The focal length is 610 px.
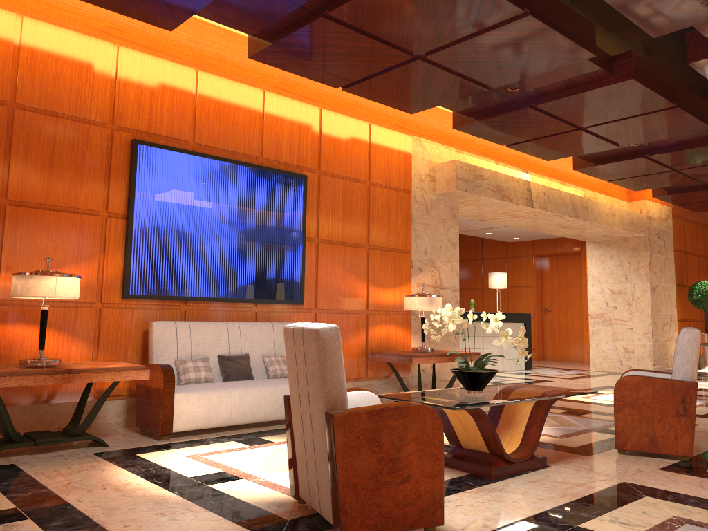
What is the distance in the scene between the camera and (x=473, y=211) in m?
9.93

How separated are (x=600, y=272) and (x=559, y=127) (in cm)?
671

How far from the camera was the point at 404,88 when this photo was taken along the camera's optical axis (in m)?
6.12

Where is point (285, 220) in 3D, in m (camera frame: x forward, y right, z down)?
(6.66, -0.75, -0.22)

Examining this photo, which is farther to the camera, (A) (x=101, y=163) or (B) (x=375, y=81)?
(B) (x=375, y=81)

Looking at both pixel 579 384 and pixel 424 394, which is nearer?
pixel 424 394

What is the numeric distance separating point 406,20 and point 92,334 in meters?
3.69

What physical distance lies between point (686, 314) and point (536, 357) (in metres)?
3.57

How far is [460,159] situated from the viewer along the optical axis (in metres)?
9.01

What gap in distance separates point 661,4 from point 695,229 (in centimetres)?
1240

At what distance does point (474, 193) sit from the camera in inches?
338

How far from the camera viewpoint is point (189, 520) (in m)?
2.98

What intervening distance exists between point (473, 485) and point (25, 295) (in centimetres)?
325

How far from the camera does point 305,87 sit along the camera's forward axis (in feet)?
23.3

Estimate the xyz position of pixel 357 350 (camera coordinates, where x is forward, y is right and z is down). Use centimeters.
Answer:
(727, 4, 130)

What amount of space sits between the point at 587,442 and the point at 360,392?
8.69 feet

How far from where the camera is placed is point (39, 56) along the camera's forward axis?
203 inches

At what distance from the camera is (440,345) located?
8.36 metres

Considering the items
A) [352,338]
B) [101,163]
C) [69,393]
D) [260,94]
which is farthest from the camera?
[352,338]

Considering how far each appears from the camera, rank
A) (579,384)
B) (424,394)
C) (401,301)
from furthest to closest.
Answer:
(579,384), (401,301), (424,394)

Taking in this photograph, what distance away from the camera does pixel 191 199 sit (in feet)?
19.4

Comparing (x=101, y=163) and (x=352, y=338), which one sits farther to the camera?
(x=352, y=338)

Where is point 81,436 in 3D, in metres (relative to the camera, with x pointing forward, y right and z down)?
(4.49, -2.00, 1.43)
